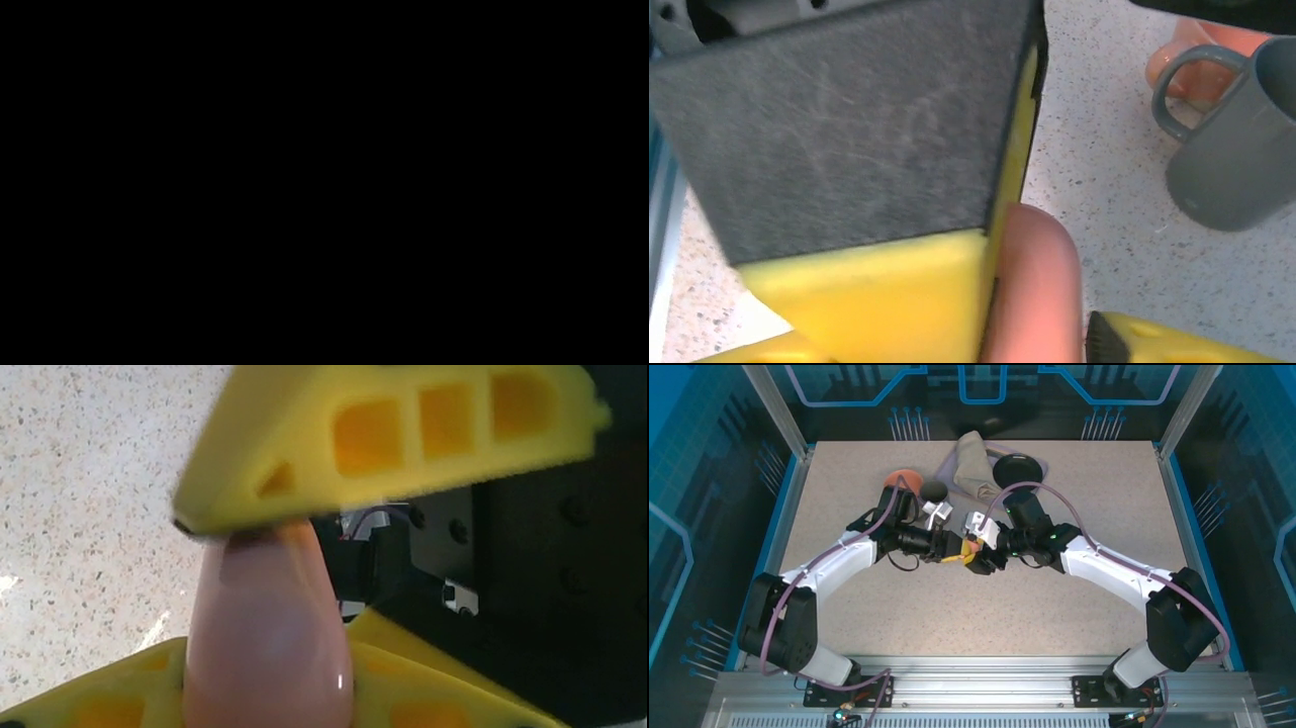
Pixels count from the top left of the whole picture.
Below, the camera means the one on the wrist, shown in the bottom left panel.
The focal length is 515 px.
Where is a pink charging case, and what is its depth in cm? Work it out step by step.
Pixel: (267, 655)
Endpoints: (186, 658), (350, 658)
Size in the image = 350 - 186 = 164 px
Actual size: about 2.0 cm
Distance = focal length * actual size / size in the image = 515 * 2.0 / 164 = 6.3 cm
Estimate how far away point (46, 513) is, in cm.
25.8
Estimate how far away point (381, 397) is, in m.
0.07
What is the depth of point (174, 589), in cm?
34.9
